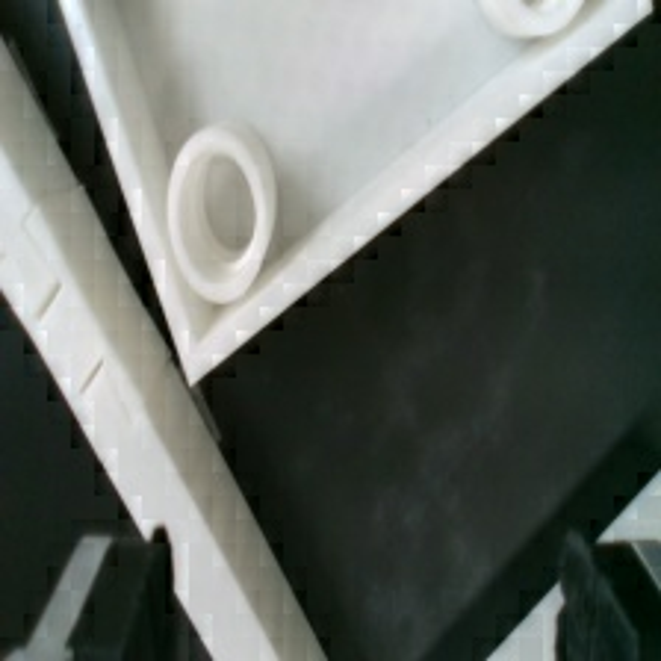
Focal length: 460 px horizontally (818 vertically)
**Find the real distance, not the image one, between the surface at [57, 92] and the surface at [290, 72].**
85 mm

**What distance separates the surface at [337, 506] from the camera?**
199 mm

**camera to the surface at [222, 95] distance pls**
166 mm

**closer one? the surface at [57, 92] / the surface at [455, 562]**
the surface at [57, 92]

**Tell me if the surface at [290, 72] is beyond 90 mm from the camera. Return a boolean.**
true

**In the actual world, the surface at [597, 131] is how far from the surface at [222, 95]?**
138 mm

